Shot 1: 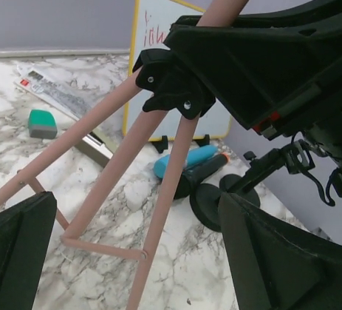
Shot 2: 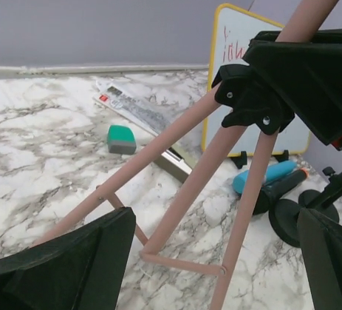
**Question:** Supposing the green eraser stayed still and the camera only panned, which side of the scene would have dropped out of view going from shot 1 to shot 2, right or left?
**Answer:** Right.

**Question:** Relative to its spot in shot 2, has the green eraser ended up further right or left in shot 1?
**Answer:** Left.

